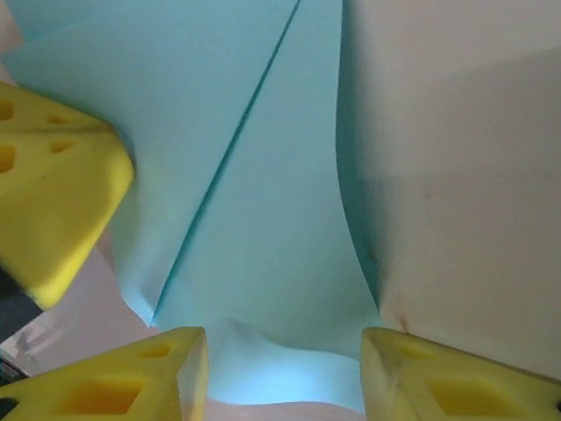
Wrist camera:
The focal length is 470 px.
Looking at the paper @ (257, 195) and pixel (144, 303), the camera sits closer to the paper @ (257, 195).
Looking at pixel (449, 281) and pixel (92, 322), the camera sits closer to pixel (449, 281).
Looking at pixel (370, 347) and pixel (183, 307), the camera sits closer to pixel (370, 347).
Looking at pixel (544, 371) and pixel (99, 208), the camera sits closer to pixel (544, 371).
The estimated distance from pixel (144, 303) to pixel (370, 347) is 3 inches.
